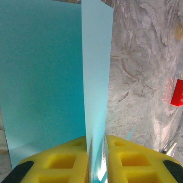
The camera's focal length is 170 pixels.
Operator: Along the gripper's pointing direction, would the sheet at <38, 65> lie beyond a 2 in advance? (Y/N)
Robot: N
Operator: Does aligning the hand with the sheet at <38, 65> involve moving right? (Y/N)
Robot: N
